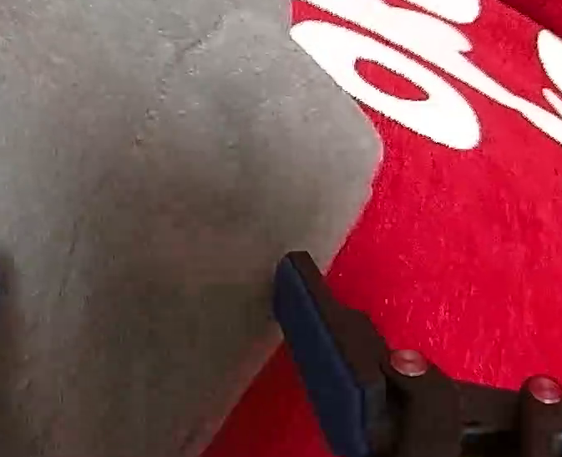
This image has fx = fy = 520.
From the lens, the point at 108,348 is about 11.7 cm away.
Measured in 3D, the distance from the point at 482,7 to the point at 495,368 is 27.2 cm.
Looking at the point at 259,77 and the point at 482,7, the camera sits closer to the point at 259,77.
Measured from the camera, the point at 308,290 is 10.7 cm away.
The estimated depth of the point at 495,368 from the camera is 20.7 cm.
